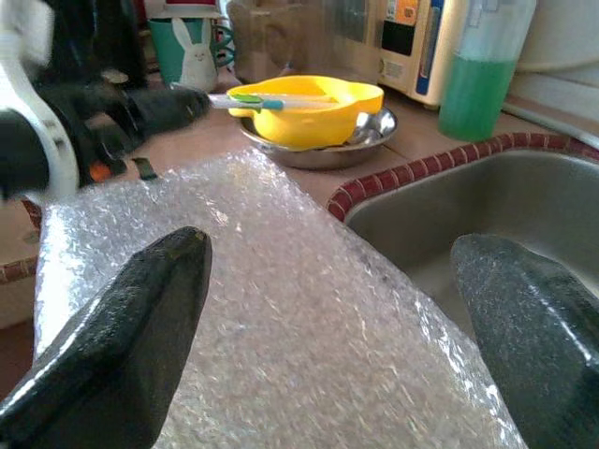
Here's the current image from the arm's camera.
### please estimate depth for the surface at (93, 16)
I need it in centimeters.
Around 41.8 centimeters.

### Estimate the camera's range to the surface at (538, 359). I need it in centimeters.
Around 6.6 centimeters.

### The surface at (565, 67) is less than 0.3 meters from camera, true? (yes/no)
No.

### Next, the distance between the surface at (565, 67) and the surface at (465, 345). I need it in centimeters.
Around 44.2 centimeters.

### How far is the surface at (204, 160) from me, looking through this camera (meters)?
Around 0.332 meters.

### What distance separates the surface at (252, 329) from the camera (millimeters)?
Around 179 millimeters.

